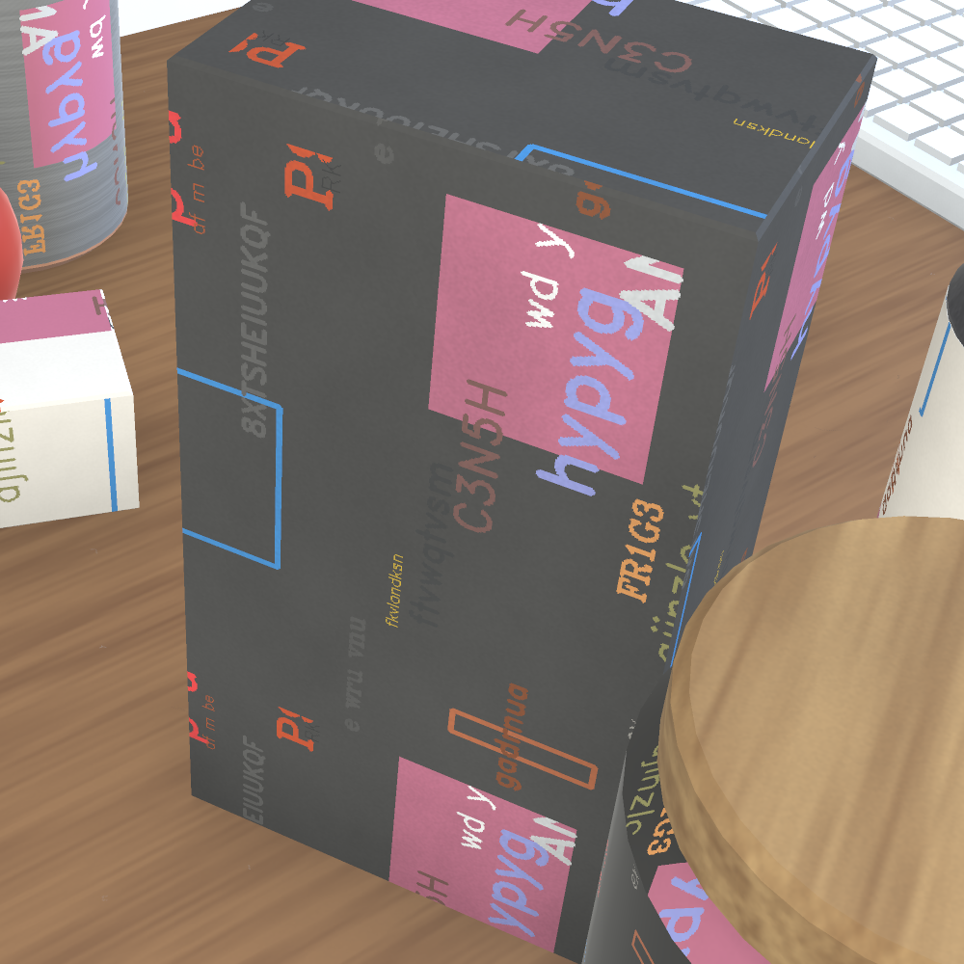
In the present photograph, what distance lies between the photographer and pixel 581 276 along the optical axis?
0.842 ft

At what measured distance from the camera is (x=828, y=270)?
562 millimetres

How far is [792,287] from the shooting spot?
0.29 m

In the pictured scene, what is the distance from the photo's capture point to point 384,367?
283 millimetres

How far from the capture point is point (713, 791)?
0.669 ft

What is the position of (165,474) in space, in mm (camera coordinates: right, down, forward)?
(-83, -2, 459)

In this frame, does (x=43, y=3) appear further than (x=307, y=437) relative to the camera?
Yes

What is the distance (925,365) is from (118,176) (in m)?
0.28

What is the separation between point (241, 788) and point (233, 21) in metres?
0.17

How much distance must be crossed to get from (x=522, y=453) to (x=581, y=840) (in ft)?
0.29

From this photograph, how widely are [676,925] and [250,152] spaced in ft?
0.44

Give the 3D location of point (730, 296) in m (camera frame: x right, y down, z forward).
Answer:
(0.035, -0.026, 0.248)

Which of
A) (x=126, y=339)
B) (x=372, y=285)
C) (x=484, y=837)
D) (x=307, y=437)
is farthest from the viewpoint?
(x=126, y=339)

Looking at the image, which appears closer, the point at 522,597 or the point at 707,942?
the point at 707,942

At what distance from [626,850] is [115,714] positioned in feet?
0.65

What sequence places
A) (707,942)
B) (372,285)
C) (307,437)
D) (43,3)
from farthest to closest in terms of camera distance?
(43,3) > (307,437) > (372,285) > (707,942)

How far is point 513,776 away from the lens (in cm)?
32.9

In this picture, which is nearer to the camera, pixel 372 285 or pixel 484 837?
pixel 372 285

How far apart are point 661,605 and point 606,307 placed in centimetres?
5.6

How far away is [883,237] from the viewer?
581 millimetres

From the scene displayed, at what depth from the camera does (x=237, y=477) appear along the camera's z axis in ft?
1.03

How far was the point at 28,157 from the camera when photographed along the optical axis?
1.624 feet

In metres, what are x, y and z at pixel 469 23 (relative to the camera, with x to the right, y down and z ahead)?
(-0.002, -0.074, 0.283)
